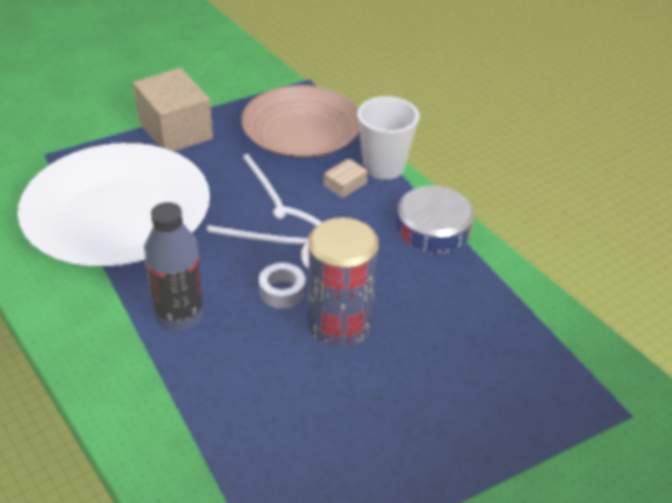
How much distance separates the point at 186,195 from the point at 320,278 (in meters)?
0.279

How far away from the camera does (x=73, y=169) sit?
110.5cm

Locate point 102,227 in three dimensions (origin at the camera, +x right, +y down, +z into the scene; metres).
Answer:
(-0.266, -0.027, 1.050)

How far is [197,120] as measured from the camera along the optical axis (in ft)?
3.785

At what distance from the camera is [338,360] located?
3.029 feet

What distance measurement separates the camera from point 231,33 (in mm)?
1380

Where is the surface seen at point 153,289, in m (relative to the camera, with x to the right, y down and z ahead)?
(-0.181, 0.038, 0.914)

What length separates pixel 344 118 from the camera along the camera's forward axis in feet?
3.945

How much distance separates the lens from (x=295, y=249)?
1039 mm

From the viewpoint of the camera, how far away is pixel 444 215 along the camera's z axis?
1.035 meters

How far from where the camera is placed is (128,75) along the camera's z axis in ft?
4.233

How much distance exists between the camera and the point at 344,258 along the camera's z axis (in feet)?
2.800

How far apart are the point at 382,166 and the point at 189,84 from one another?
0.879 ft

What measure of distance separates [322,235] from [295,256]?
159 mm

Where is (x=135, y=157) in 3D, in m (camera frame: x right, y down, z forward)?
(-0.245, -0.115, 1.125)
